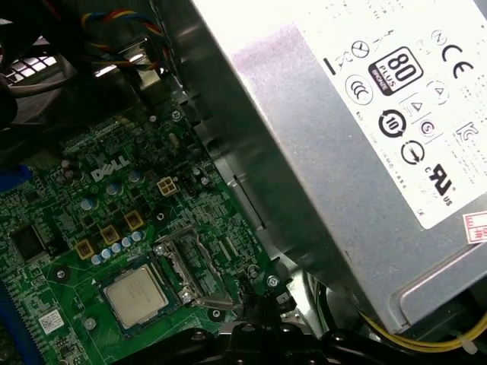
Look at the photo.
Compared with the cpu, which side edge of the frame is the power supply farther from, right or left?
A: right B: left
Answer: B
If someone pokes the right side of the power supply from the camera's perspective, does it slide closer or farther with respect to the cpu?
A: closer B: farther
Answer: A
